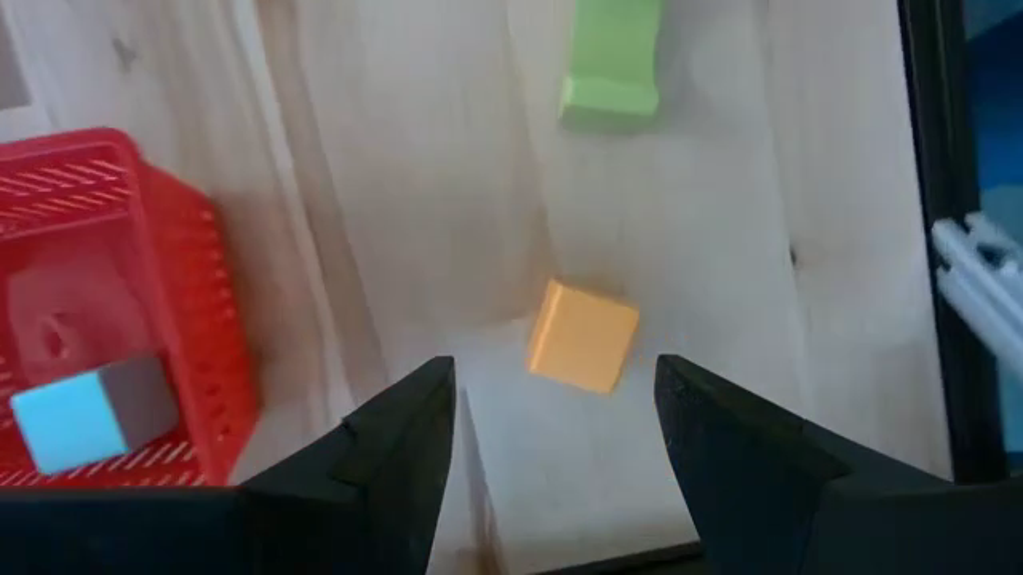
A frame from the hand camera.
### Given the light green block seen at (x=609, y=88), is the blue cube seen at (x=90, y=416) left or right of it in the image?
left

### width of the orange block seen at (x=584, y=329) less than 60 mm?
Yep

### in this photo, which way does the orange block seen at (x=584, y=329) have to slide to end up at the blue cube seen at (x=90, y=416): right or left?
left

